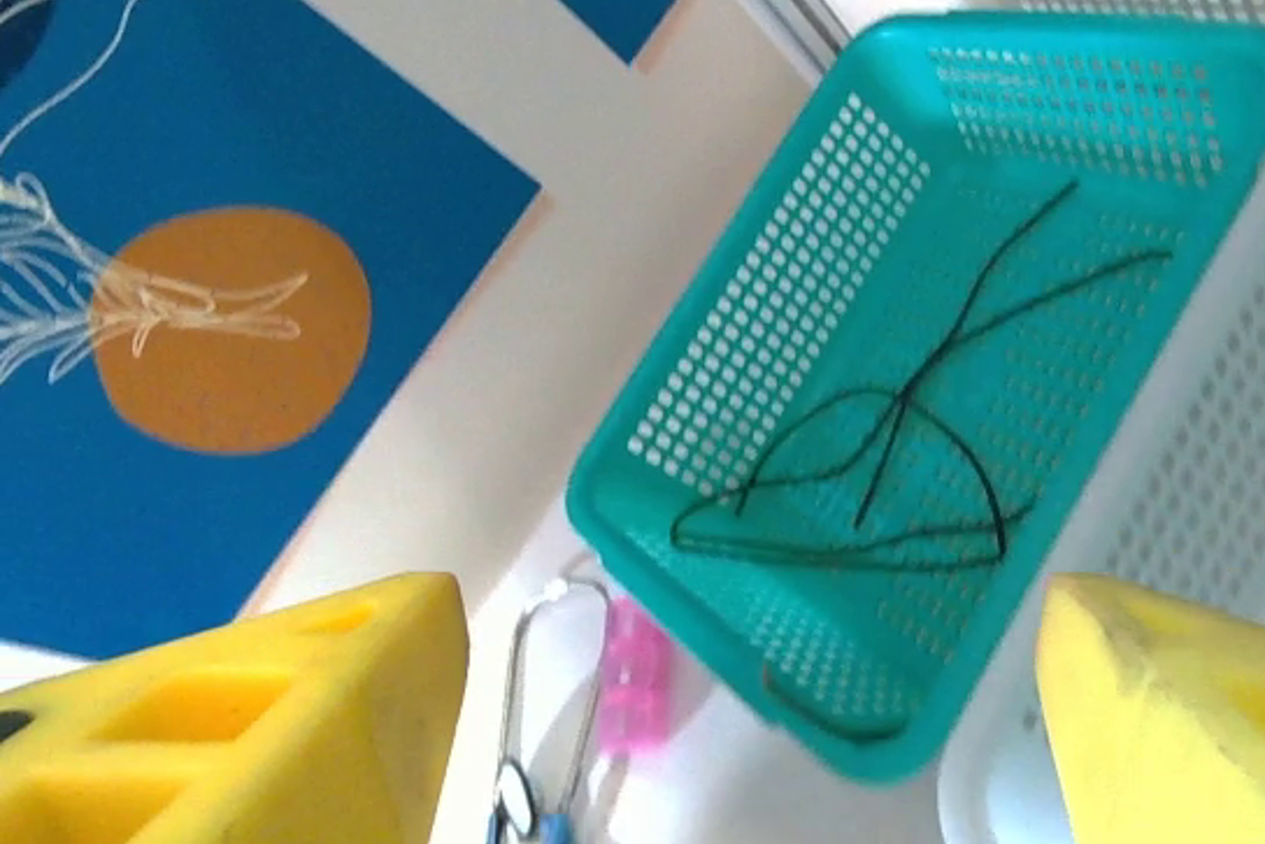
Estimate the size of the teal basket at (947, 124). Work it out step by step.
Real span: about 35.0 cm
Edges: (720, 675), (1085, 19)
Apparent span = sqrt((1085 - 720)^2 + (675 - 19)^2) = 751 px
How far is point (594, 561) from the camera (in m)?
0.612
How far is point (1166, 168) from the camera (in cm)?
47.2
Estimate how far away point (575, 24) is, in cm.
63.8
